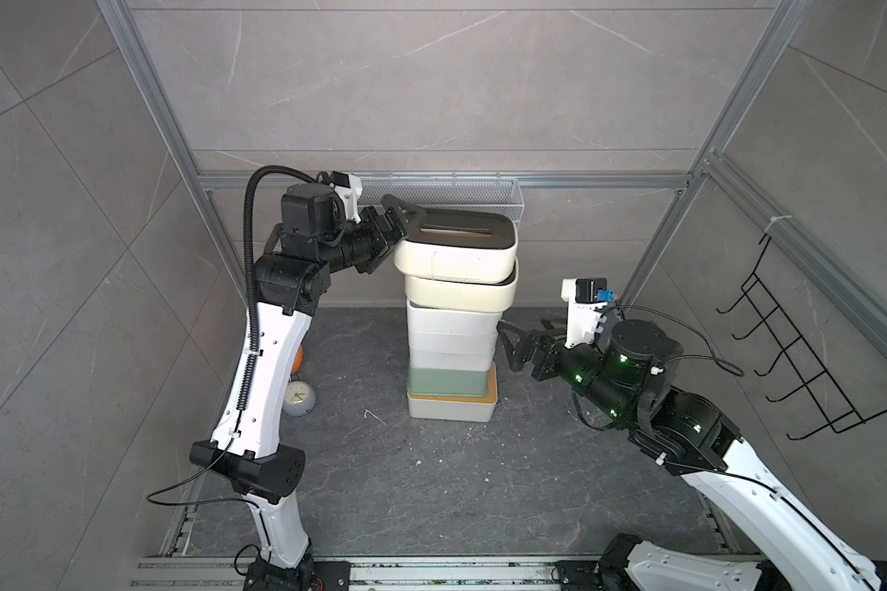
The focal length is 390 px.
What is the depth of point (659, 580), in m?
0.590
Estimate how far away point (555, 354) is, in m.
0.516
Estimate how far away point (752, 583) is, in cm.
48.1
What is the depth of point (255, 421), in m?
0.448
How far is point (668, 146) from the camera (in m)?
0.911
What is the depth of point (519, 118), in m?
0.845
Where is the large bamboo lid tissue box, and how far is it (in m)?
(459, 408), 0.962 m
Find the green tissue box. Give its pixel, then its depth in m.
(421, 381), 0.902 m
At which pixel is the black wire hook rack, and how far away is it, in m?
(839, 416), 0.599 m
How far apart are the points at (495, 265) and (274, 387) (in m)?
0.374
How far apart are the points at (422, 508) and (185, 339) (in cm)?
67.9
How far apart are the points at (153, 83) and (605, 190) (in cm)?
101.4
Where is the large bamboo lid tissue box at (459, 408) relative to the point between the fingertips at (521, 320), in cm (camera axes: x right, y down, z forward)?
-6.4, 20.2, 35.7
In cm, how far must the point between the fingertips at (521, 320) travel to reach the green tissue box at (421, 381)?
35.9
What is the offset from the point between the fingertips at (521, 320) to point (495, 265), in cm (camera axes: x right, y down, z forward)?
-3.9, -8.9, 1.2
